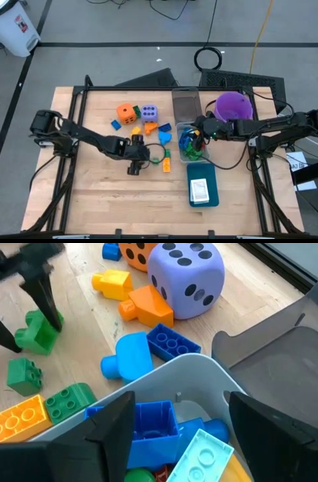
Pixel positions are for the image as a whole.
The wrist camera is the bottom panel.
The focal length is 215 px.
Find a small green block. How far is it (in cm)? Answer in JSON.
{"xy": [23, 372], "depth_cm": 23.3}
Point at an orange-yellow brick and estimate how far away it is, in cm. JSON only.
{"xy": [13, 419], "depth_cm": 21.4}
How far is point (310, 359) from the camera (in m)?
0.260
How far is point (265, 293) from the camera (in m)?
0.326
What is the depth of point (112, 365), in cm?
23.8
